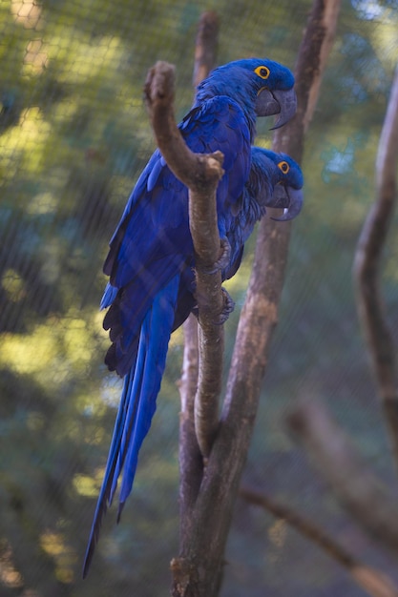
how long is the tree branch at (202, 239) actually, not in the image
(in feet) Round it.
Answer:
2
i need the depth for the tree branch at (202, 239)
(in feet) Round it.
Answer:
6
